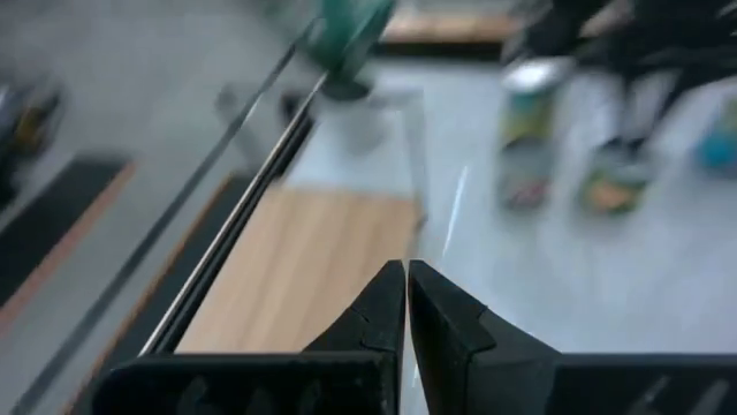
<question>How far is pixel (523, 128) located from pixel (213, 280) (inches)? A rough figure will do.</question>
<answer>Around 16 inches.</answer>
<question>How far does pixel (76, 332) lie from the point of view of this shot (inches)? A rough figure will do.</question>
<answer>Around 56 inches.</answer>
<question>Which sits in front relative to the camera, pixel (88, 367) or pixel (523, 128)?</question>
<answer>Pixel (523, 128).</answer>
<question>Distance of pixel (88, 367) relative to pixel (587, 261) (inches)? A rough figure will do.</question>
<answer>Around 64 inches.</answer>
